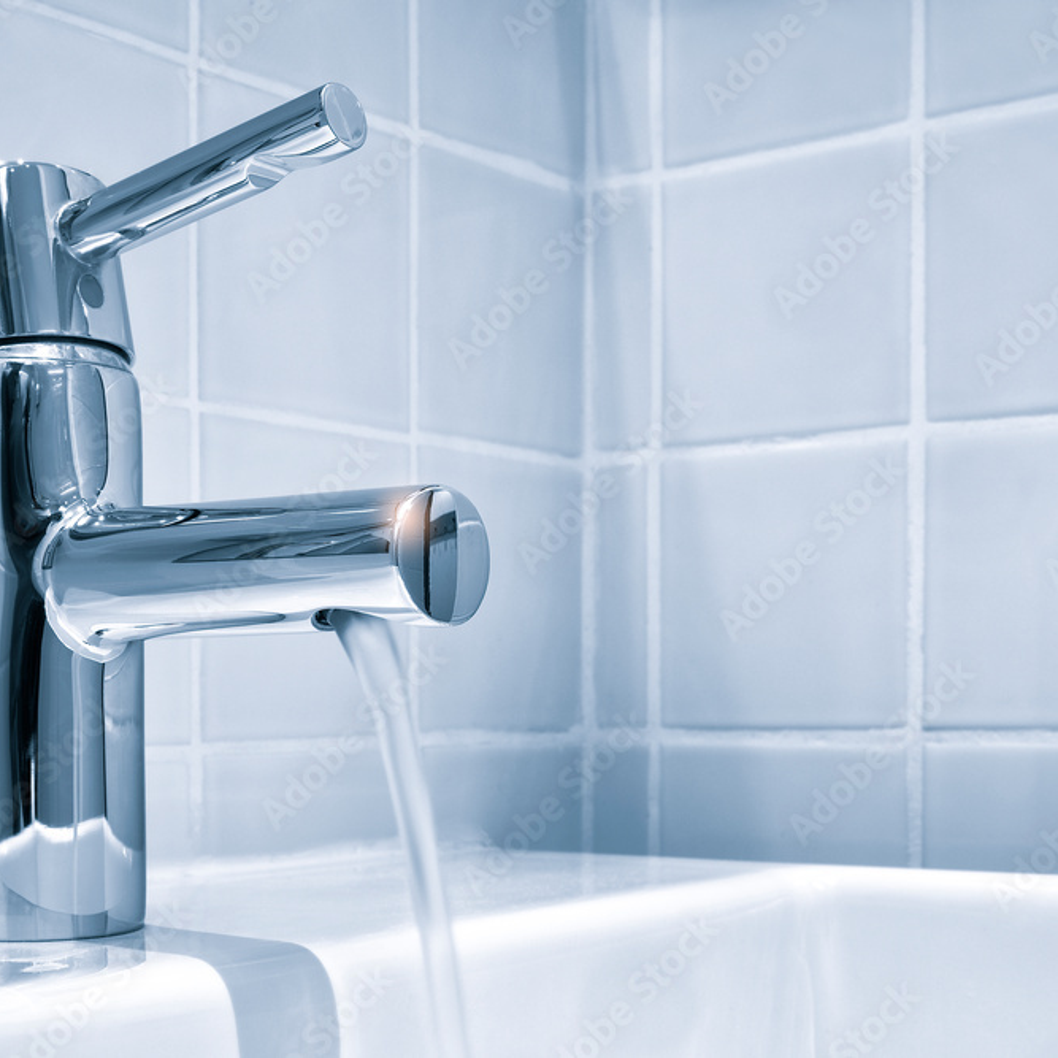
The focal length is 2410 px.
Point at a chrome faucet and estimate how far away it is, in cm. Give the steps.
Location: (80, 529)
Opposite edges: (42, 935), (124, 180)
Span in the image = √((124 − 42)² + (935 − 180)²) = 759 px
Real span ≈ 15.6 cm
Distance from the camera = focal length × real span / span in the image = 2410 × 15.6 / 759 = 49.5 cm
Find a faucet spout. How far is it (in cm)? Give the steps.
Location: (260, 565)
Opposite edges: (35, 584), (486, 549)
Span in the image = √((486 − 35)² + (584 − 549)²) = 452 px
Real span ≈ 8.6 cm
Distance from the camera = focal length × real span / span in the image = 2410 × 8.6 / 452 = 45.9 cm
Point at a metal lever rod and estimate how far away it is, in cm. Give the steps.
Location: (214, 173)
Opposite edges: (65, 243), (360, 107)
Span in the image = √((360 − 65)² + (243 − 107)²) = 325 px
Real span ≈ 6.5 cm
Distance from the camera = focal length × real span / span in the image = 2410 × 6.5 / 325 = 48.2 cm
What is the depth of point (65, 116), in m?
0.609
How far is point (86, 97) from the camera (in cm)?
61.4
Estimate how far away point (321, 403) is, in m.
0.674
